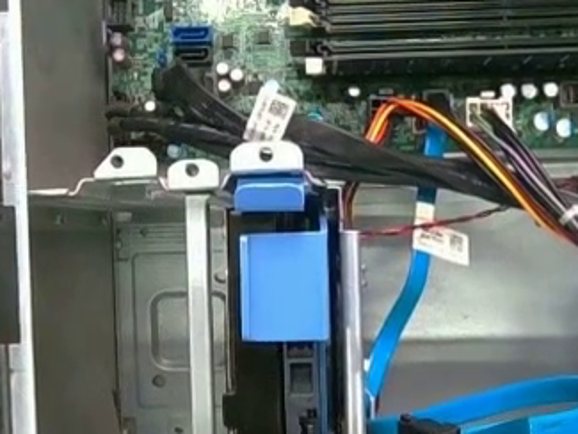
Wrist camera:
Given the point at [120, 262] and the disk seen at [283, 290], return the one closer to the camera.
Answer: The disk seen at [283, 290].
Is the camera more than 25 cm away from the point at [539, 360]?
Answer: Yep.
